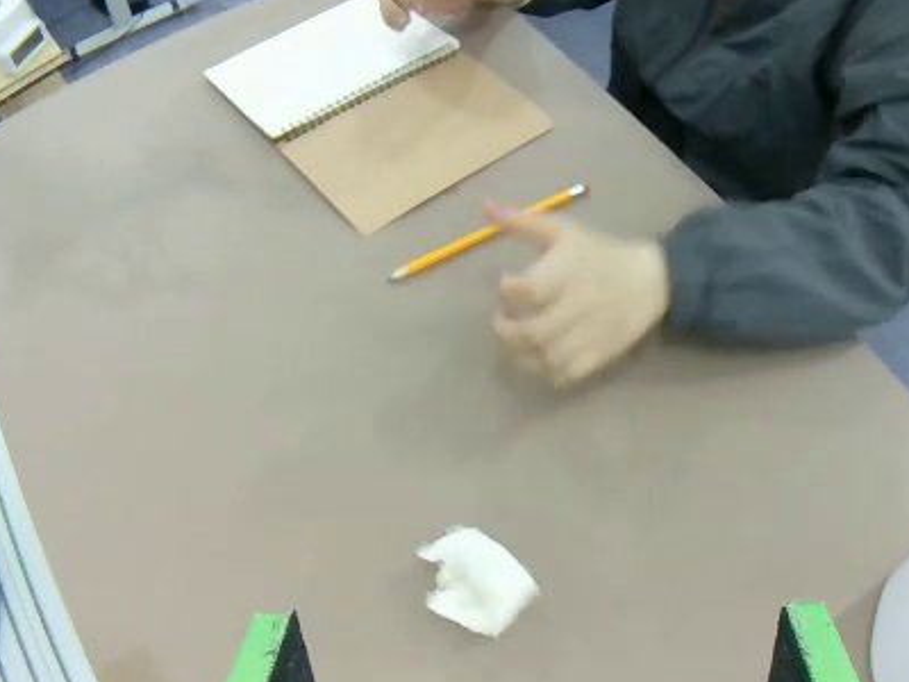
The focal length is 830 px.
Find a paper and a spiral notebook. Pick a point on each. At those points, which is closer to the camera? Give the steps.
Paper: at (487, 587), depth ≈ 48.8 cm
Spiral notebook: at (380, 114), depth ≈ 69.9 cm
Comparison: 48.8 < 69.9
Closer to the camera: paper
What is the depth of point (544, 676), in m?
0.482
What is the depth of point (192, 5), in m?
2.134
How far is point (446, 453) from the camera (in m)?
0.549
